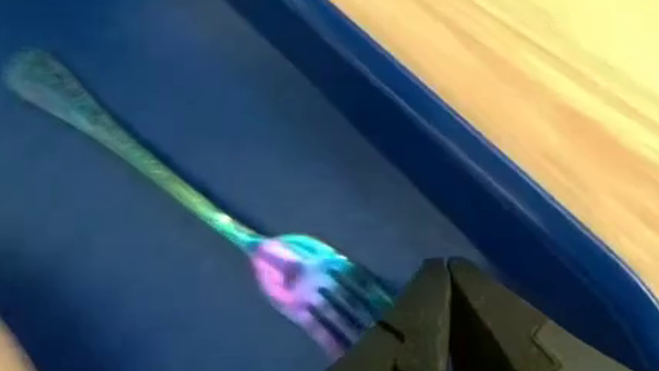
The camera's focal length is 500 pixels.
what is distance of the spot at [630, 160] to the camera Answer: 12.8 centimeters
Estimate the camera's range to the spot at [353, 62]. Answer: 14.8 centimeters
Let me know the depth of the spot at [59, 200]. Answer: 20.1 centimeters
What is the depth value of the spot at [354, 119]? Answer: 15.9 centimeters
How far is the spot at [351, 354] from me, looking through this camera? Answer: 6.4 centimeters
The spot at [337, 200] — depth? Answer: 15.7 centimeters
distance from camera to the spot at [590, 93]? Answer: 13.5 centimeters
